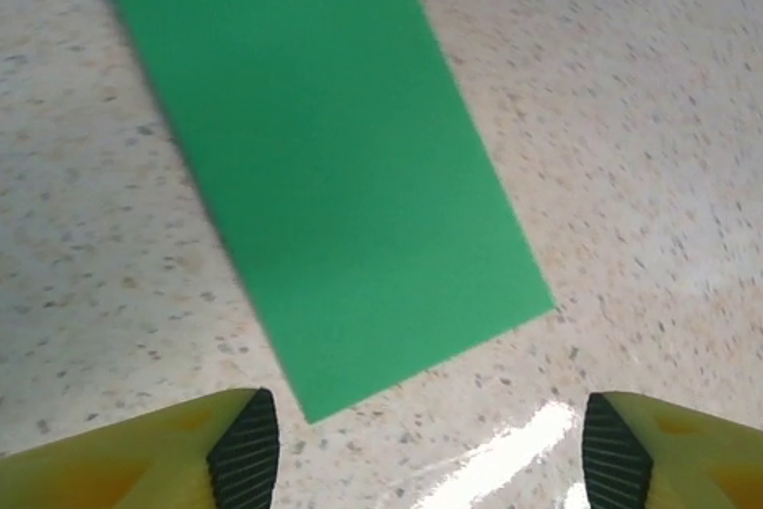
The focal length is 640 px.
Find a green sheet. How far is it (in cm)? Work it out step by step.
Location: (358, 205)
Edges: (191, 165), (440, 52)
Span in the image = sqrt((440 - 191)^2 + (165 - 52)^2) = 273 px
Actual span ≈ 9.3 cm
Depth = focal length * actual span / span in the image = 640 * 9.3 / 273 = 21.8 cm
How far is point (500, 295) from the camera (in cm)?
21.8
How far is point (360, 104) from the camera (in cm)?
21.4
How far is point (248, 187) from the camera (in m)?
0.214
